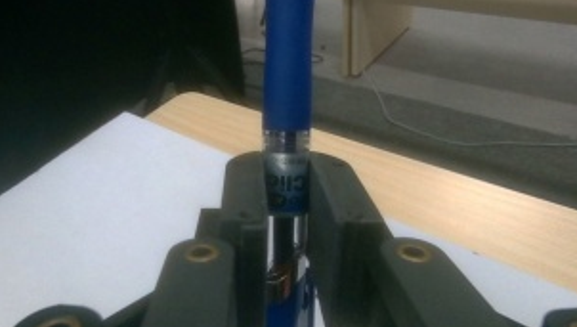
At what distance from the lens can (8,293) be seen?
304mm

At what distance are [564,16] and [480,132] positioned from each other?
416 millimetres

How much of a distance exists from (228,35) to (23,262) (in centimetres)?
107.0

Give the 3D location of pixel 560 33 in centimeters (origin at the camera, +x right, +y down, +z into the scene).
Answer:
(122.0, -58.8, 198.1)

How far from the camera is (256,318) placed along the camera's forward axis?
71 millimetres

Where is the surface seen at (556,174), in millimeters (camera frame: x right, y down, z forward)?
(805, 34, 1332)

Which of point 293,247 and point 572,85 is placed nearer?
point 293,247

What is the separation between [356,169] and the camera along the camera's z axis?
41.5cm

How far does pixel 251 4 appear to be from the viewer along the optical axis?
246.6cm

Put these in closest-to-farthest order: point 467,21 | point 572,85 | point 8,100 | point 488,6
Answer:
1. point 8,100
2. point 488,6
3. point 572,85
4. point 467,21

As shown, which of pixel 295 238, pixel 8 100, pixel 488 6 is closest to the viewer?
pixel 295 238

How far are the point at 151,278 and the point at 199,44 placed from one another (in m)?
1.010

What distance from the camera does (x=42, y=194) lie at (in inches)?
15.29

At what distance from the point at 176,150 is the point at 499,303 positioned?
0.307m

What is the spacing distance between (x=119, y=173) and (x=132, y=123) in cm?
8.7

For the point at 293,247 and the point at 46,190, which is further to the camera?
the point at 46,190

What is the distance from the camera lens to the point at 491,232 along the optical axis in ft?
1.134

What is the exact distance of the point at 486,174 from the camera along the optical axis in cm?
135.3

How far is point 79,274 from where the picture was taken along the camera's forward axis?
0.313 meters

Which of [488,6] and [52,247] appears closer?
[52,247]

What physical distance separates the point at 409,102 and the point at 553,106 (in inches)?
19.19

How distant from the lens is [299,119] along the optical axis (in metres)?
0.082

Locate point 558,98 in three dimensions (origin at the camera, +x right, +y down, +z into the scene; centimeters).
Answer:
(98.5, -23.9, 161.4)
